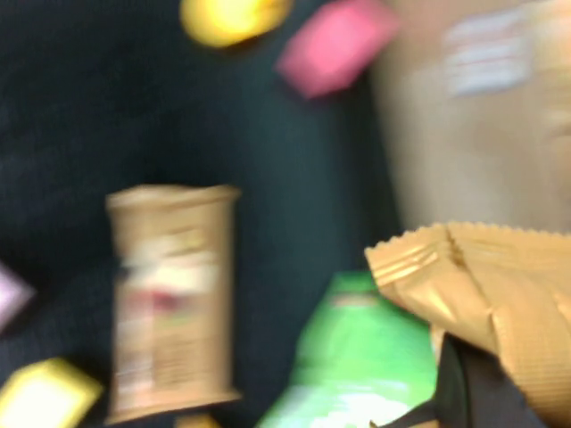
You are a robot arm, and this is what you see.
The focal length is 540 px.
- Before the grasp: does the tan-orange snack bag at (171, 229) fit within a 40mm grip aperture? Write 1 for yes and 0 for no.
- 0
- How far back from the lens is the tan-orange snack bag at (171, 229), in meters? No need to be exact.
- Estimated at 0.37m.
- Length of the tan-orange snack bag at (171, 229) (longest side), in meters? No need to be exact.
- It's 0.15m long.
